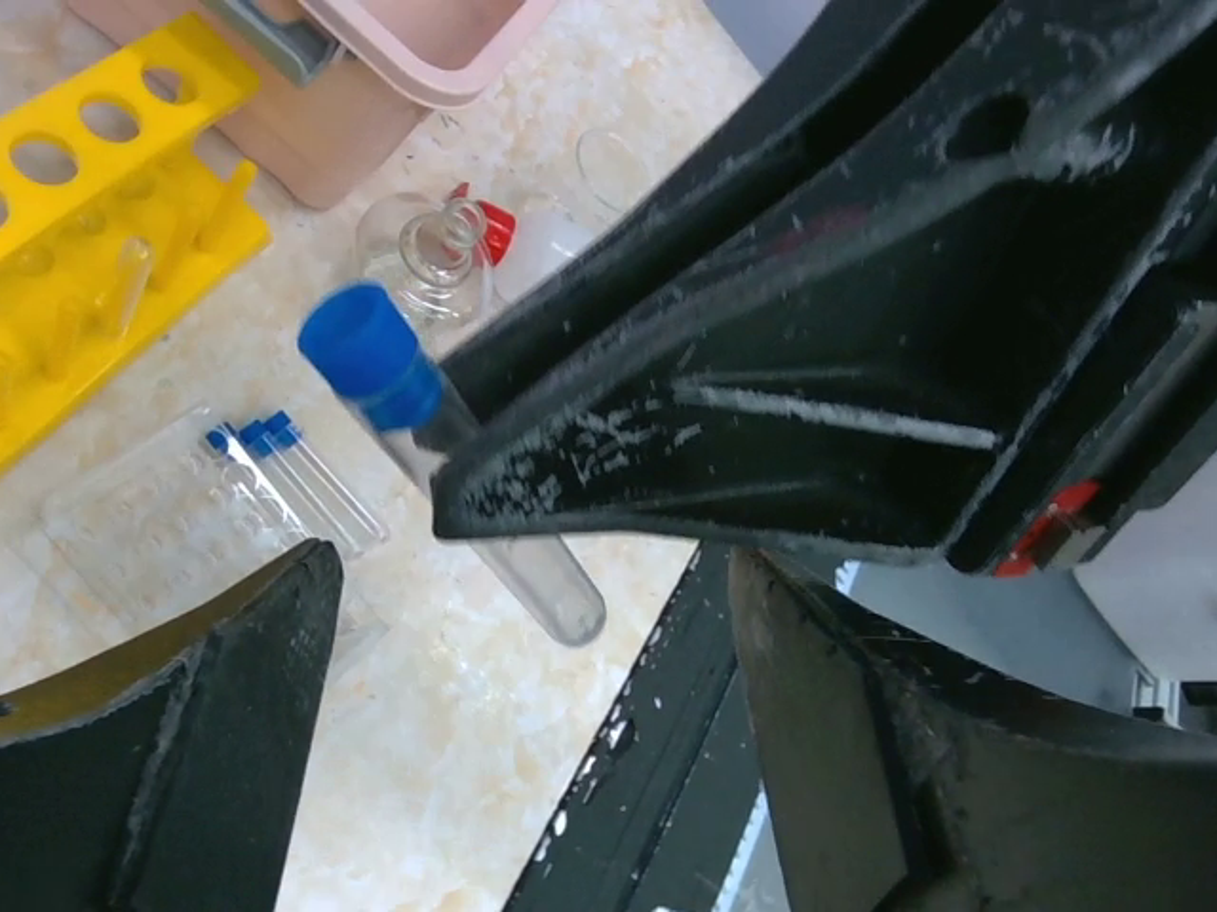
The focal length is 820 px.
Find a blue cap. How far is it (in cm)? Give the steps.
Location: (358, 341)
Opposite edges: (334, 389), (413, 334)
Span in pixels = sqrt((413 - 334)^2 + (389 - 334)^2) = 96 px
True span: about 1.2 cm
Distance from the camera = focal length * true span / span in pixels = 820 * 1.2 / 96 = 10.2 cm
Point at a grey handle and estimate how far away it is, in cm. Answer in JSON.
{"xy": [295, 46], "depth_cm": 32.3}
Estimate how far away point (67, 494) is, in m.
0.35
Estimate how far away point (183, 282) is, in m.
0.39
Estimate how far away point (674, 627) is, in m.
0.51
